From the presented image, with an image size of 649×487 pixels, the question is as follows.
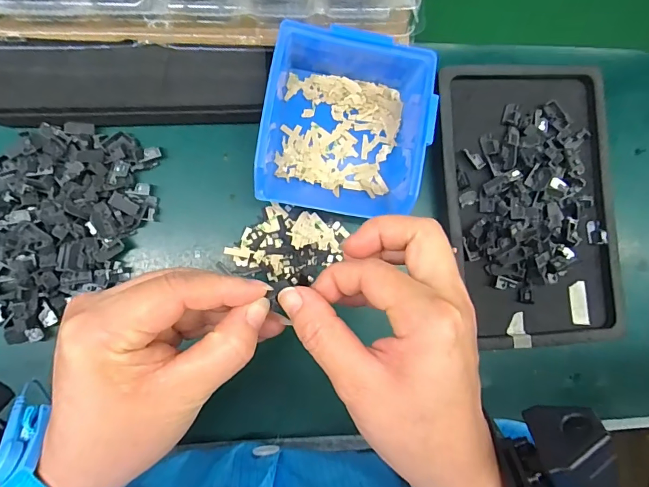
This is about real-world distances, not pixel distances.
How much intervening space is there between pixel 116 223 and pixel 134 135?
79 millimetres

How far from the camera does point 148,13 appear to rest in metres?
0.310

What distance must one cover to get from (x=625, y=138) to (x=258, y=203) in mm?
359

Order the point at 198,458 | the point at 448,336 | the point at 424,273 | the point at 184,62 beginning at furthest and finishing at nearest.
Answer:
the point at 184,62
the point at 198,458
the point at 424,273
the point at 448,336

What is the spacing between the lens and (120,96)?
326 mm

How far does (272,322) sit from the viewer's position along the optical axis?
0.210 metres

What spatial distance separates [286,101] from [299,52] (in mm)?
42

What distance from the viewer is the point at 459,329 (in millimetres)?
172

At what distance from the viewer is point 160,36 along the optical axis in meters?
0.321

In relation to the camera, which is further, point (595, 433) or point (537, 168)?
point (537, 168)

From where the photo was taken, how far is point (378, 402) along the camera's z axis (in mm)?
173

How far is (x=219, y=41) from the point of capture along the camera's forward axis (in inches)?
12.86

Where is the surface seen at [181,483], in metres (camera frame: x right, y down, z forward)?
(-0.085, 0.143, 0.250)

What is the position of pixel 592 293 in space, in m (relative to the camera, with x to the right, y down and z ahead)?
(0.243, 0.045, 0.372)

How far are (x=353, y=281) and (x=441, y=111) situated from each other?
0.231 meters

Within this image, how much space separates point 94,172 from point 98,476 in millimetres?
239

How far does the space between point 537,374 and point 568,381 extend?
0.032m

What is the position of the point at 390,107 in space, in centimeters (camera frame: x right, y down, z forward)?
(6.0, -12.3, 37.1)

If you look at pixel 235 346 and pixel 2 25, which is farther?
pixel 2 25

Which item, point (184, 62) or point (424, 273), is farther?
point (184, 62)

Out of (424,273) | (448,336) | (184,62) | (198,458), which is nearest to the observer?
(448,336)

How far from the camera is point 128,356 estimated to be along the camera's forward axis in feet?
0.546

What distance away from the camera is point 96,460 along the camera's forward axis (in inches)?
6.70
